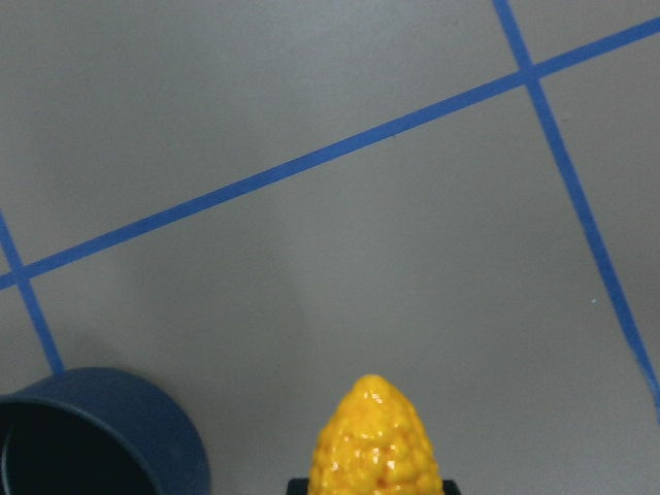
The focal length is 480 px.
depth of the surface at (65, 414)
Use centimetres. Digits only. 33.9
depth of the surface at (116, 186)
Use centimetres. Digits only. 34.3
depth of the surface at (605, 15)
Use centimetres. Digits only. 32.3
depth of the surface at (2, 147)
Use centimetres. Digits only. 34.7
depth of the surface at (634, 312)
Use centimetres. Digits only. 32.7
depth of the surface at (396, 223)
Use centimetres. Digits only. 33.4
